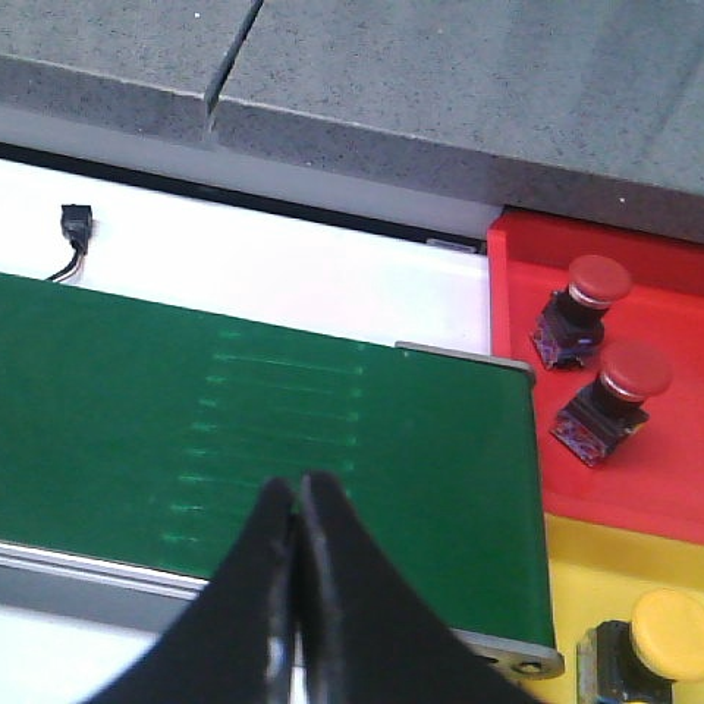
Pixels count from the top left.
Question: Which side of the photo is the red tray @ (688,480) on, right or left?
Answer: right

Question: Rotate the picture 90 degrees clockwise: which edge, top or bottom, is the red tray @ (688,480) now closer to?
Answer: bottom

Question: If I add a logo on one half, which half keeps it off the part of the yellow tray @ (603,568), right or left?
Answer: left

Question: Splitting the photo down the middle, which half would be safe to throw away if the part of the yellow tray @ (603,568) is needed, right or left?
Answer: left

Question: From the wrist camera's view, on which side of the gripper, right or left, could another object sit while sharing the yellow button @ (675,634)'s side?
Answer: right

